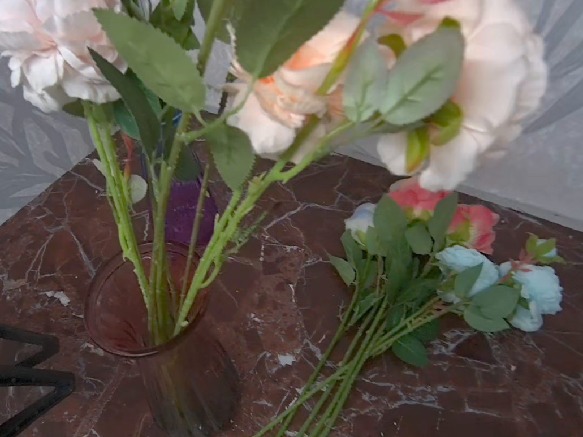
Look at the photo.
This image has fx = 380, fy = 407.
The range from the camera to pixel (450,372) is 46.9 centimetres.
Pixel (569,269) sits 56.6 centimetres from the camera.
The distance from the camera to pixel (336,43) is 15.7 centimetres.
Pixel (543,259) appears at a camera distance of 50.8 centimetres.
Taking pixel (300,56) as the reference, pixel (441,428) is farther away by 27.1 centimetres.
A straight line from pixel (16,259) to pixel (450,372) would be 64.4 centimetres long.
